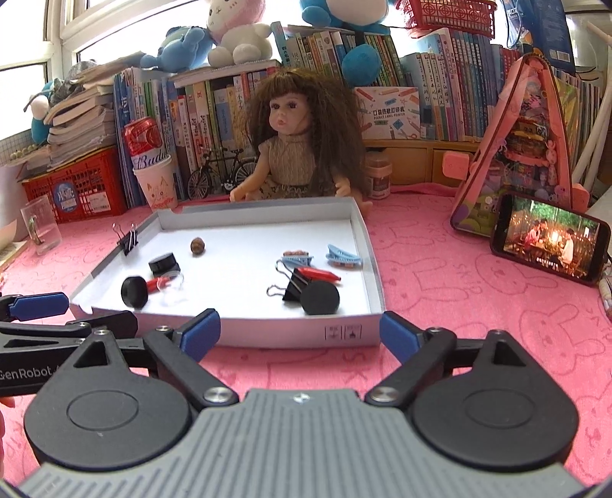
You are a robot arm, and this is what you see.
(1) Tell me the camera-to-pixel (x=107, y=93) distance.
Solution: 42.5 centimetres
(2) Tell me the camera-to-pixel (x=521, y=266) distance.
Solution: 26.8 centimetres
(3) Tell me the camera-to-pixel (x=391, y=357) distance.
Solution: 19.5 centimetres
